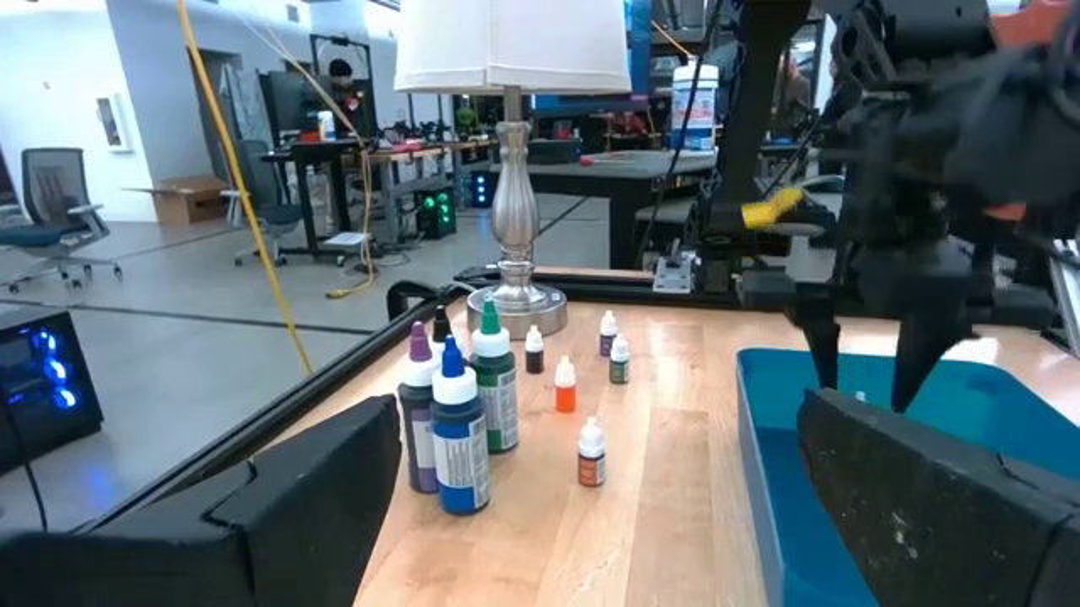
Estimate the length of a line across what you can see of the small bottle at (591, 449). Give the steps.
Physical size ≈ 4.8 cm
Edges: (591, 417), (591, 486)
Size in pixels = 486 - 417 = 69 px
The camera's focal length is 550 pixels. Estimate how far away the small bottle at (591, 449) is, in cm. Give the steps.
Distance from the camera = focal length · physical size / size in pixels = 550 · 4.8 / 69 = 38.3 cm
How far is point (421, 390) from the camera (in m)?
0.346
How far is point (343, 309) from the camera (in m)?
3.083
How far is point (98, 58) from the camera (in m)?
4.630
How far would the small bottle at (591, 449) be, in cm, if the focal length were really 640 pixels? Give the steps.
Distance from the camera = focal length · physical size / size in pixels = 640 · 4.8 / 69 = 44.5 cm
